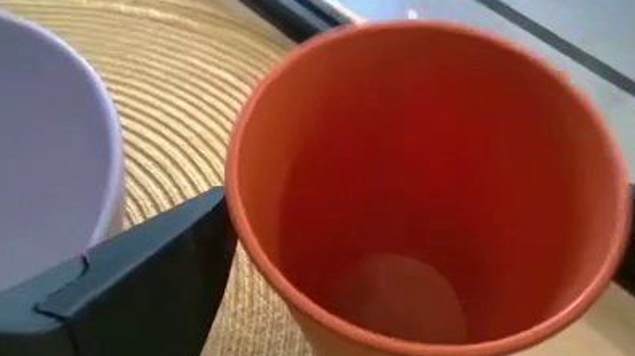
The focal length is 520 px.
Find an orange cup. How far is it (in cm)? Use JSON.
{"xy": [427, 177], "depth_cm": 14.9}
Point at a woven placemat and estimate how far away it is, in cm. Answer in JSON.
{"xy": [180, 58], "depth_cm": 26.1}
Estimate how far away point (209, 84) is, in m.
0.253
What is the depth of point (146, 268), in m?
0.073
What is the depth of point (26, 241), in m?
0.168
